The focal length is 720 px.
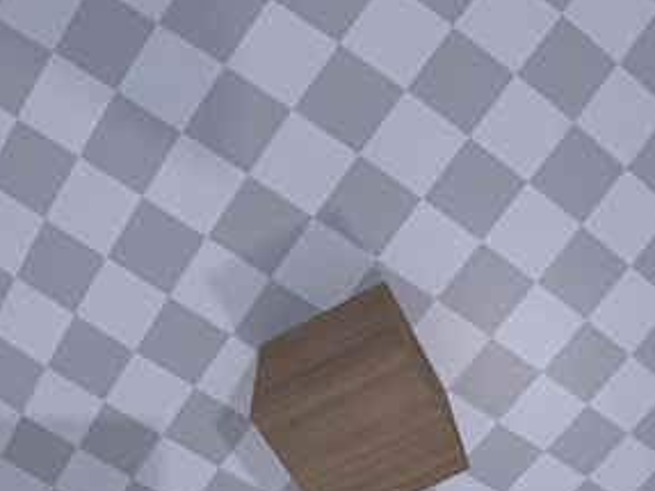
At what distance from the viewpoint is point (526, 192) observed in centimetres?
19.5

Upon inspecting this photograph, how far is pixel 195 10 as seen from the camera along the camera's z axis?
17.9 cm

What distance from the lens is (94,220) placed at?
0.20 meters

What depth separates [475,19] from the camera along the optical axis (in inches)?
7.13

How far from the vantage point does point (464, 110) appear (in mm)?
188

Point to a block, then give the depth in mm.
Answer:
(357,409), 169 mm

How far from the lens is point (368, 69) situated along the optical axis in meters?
0.18
